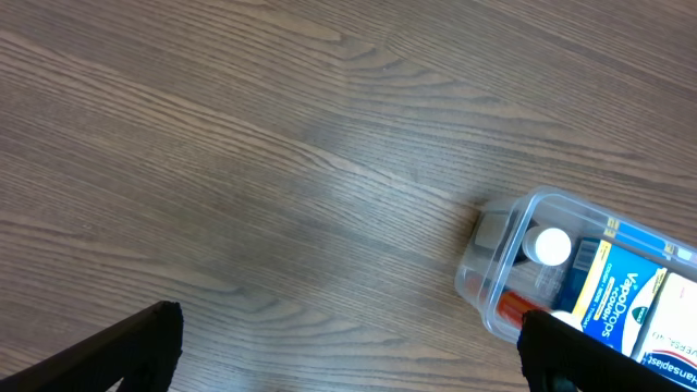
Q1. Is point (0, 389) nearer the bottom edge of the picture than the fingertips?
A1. yes

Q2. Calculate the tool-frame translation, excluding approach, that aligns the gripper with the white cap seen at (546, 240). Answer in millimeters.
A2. 152 to the right, then 77 down

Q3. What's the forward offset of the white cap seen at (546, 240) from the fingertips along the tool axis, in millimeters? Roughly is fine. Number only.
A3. 159

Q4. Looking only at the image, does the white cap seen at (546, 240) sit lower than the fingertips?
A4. no

